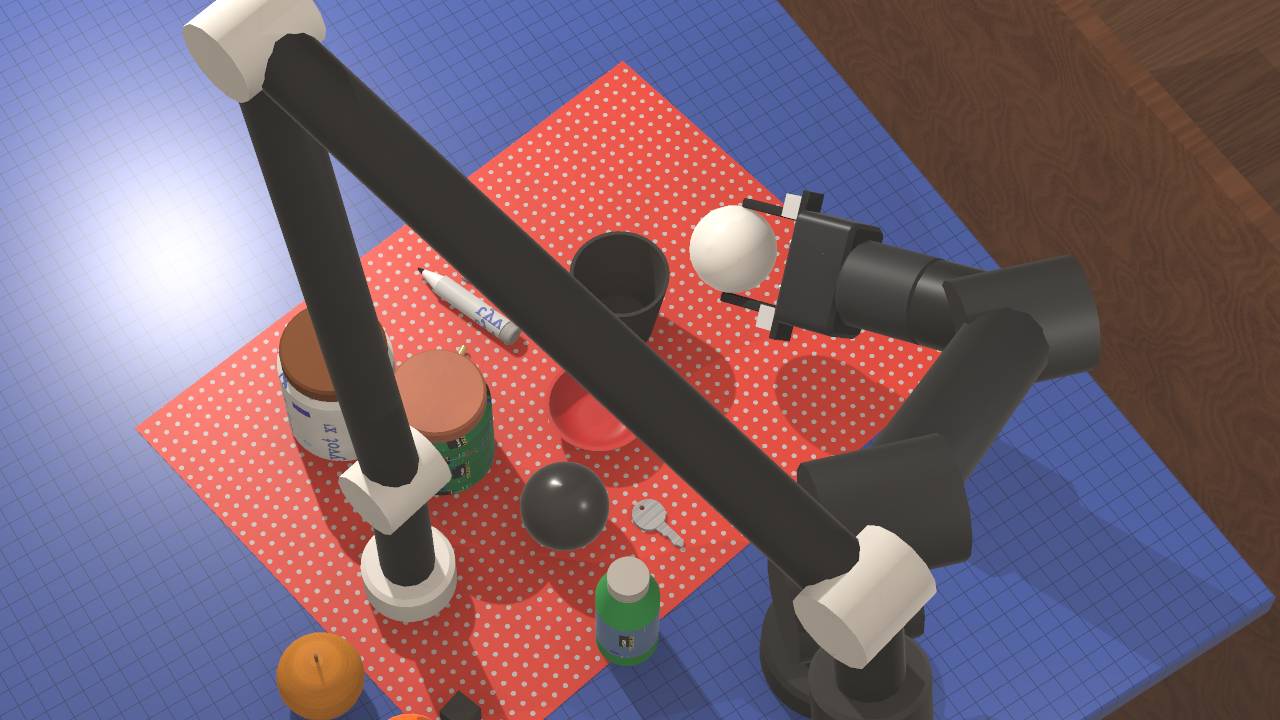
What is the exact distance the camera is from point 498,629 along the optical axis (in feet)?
6.43

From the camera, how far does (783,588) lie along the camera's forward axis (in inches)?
72.11

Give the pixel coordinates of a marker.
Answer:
(472, 307)

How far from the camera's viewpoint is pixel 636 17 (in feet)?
7.33

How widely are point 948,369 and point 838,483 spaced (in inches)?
6.28

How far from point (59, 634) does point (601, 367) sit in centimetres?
69.9

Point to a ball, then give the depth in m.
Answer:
(733, 249), 1.966 m

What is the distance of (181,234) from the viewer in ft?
6.97

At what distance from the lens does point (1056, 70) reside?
211.5 centimetres

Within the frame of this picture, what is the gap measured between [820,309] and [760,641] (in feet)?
0.81

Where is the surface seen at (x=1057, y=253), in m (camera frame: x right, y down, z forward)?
(0.358, -0.091, 2.276)

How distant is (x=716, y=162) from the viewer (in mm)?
2162

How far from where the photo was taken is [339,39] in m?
2.22

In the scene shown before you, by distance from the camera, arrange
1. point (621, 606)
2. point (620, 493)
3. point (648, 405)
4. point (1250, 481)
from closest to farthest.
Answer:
point (648, 405)
point (621, 606)
point (620, 493)
point (1250, 481)

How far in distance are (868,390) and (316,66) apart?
2.436ft

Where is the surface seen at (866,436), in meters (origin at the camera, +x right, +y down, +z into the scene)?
(0.174, 0.059, 2.041)

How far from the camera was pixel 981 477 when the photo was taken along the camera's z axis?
2026 mm

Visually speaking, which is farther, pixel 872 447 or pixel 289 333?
pixel 289 333

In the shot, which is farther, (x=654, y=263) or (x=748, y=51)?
(x=748, y=51)
